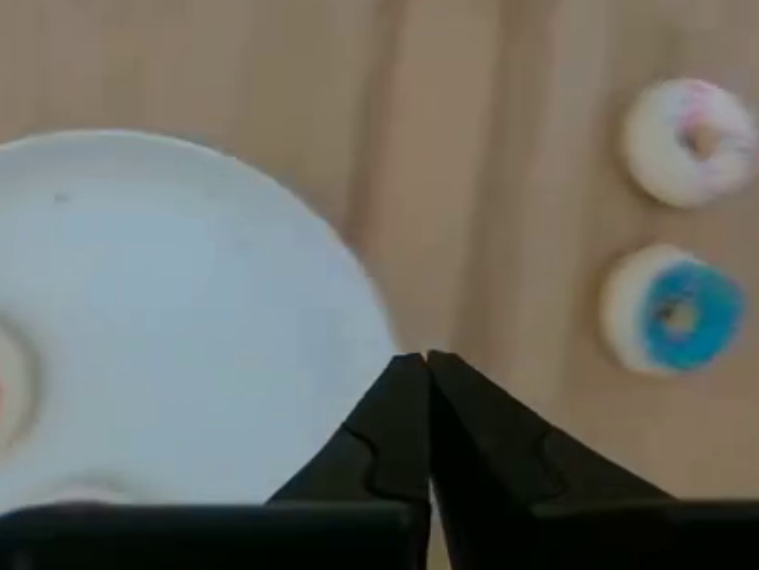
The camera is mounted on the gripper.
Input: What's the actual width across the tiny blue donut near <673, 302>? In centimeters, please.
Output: 4.9 cm
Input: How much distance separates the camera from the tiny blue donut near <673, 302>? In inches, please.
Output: 9.1 in
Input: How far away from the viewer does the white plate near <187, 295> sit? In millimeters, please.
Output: 216 mm
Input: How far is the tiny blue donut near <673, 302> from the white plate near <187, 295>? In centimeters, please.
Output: 18.0 cm
